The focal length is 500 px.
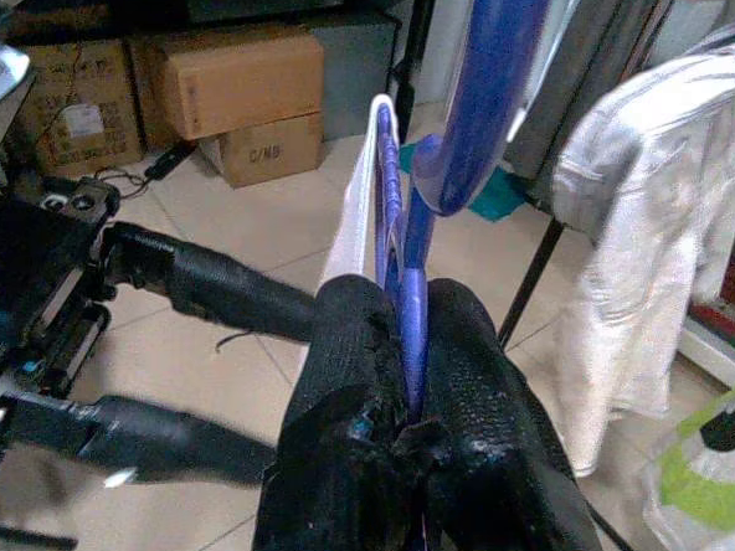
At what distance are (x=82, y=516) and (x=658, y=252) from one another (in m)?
0.981

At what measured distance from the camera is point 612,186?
54.7cm

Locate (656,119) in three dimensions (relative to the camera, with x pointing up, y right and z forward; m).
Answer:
(0.153, 0.283, 0.489)

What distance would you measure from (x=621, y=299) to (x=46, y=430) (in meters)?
0.624

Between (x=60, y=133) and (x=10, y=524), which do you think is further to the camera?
(x=60, y=133)

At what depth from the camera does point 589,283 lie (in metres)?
0.619

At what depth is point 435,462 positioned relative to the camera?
2.42 inches

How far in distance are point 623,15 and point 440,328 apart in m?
1.410

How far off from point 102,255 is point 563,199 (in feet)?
1.817

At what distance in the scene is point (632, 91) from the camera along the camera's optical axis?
50.4cm

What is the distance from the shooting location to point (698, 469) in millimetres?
667

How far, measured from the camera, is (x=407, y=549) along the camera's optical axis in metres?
0.061

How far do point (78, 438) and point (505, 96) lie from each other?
13.0cm

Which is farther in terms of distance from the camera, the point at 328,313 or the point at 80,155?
the point at 80,155

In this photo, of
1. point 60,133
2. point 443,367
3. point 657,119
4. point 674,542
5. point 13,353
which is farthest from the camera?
point 60,133

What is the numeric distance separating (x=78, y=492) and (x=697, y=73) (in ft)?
3.574

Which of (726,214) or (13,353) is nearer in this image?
(13,353)

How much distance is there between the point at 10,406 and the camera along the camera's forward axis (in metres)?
0.123

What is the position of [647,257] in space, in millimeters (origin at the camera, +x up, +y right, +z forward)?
(21, 326, 584)

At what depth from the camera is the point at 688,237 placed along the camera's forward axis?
0.608m

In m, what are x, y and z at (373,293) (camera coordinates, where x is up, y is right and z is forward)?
(-0.003, 0.001, 0.080)

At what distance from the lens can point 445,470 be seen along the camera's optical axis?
61 millimetres

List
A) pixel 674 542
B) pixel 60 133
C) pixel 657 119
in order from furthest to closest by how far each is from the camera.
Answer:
pixel 60 133
pixel 674 542
pixel 657 119
